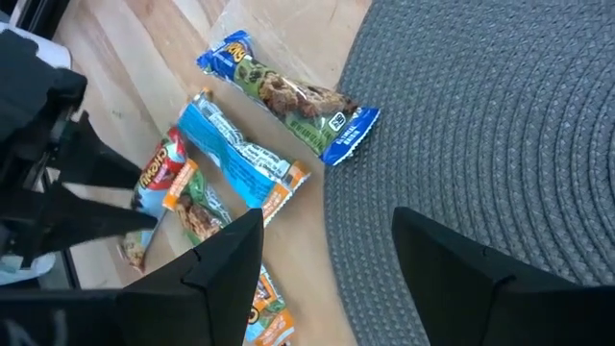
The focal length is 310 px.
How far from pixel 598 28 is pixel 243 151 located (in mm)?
177

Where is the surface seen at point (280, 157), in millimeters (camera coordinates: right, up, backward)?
(-15, 9, -188)

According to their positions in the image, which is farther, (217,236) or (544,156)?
(544,156)

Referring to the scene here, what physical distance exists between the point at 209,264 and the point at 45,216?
0.572 feet

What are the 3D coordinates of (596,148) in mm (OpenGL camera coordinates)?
(115, 9, -123)

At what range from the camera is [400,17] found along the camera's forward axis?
171 millimetres

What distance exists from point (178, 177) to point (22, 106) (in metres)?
0.093

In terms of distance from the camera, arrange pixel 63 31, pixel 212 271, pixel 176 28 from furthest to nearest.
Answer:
pixel 63 31 → pixel 176 28 → pixel 212 271

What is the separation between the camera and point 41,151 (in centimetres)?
20.3

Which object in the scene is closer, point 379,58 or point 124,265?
point 379,58

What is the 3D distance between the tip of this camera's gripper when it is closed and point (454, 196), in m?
0.071

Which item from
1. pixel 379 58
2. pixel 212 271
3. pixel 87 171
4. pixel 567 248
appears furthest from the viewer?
pixel 87 171

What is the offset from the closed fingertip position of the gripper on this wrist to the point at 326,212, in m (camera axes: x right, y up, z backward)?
(0.001, -0.005, -0.072)

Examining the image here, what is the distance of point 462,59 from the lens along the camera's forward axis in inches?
6.00

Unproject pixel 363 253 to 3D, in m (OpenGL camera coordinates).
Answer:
(0.031, -0.044, -0.167)

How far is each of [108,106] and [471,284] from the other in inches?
14.64

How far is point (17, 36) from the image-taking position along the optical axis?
178mm

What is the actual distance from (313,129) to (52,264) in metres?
0.369

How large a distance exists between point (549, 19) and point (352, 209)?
12.5 cm

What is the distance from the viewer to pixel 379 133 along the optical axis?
0.559 ft

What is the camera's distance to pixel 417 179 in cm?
15.7

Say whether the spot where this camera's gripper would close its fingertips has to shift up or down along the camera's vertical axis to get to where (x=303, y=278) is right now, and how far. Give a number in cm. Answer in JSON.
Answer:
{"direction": "down", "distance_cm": 4.5}

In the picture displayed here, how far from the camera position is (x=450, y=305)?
73 mm

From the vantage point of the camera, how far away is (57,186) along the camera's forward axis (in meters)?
0.192

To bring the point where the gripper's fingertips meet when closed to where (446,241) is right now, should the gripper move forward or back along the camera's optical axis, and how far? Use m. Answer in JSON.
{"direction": "back", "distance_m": 0.032}

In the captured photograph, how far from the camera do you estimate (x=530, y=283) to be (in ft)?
0.188

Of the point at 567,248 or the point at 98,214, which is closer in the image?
the point at 567,248
